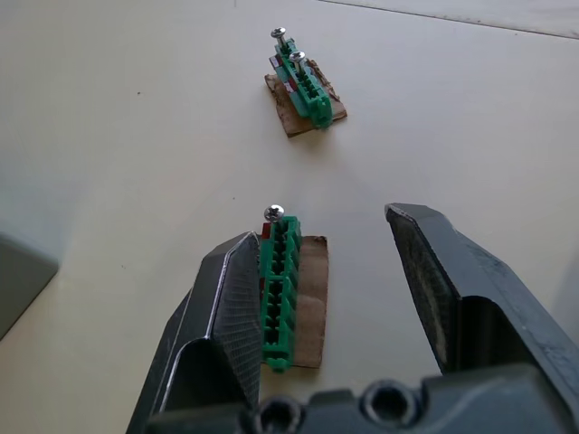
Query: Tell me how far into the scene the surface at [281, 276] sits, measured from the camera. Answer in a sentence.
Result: From the lens, the surface at [281, 276] is about 0.112 meters away.
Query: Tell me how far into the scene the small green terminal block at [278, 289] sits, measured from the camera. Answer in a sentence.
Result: From the lens, the small green terminal block at [278, 289] is about 0.112 meters away.
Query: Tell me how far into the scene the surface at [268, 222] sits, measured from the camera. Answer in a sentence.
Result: From the lens, the surface at [268, 222] is about 0.123 meters away.
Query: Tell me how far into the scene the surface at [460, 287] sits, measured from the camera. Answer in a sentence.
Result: From the lens, the surface at [460, 287] is about 0.061 meters away.
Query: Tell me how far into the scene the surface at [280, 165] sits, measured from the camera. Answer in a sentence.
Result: From the lens, the surface at [280, 165] is about 0.148 meters away.
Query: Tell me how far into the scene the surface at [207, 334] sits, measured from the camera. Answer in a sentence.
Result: From the lens, the surface at [207, 334] is about 0.061 meters away.
